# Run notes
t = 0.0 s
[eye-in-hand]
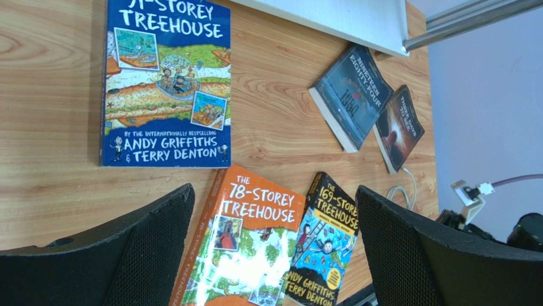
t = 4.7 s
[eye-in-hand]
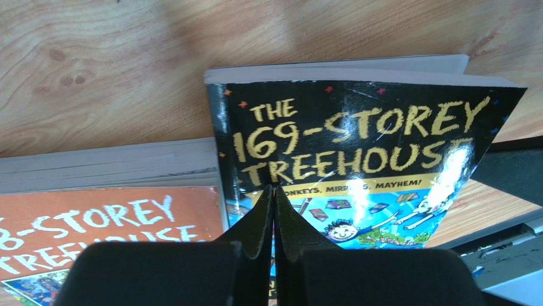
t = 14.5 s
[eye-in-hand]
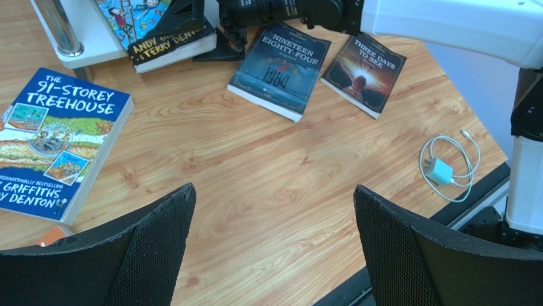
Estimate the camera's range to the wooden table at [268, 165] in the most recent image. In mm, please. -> Its depth is about 472 mm.
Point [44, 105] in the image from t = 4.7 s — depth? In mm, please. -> It's roughly 120 mm from the lens.
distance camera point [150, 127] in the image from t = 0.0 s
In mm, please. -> About 275 mm.
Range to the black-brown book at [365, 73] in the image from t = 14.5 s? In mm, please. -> 614 mm, roughly.
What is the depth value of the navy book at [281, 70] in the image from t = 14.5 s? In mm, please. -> 529 mm, roughly.
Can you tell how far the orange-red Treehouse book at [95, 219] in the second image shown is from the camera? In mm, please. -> Its depth is about 130 mm.
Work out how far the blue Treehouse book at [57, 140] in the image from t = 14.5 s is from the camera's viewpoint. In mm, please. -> The blue Treehouse book at [57, 140] in the image from t = 14.5 s sits about 364 mm away.
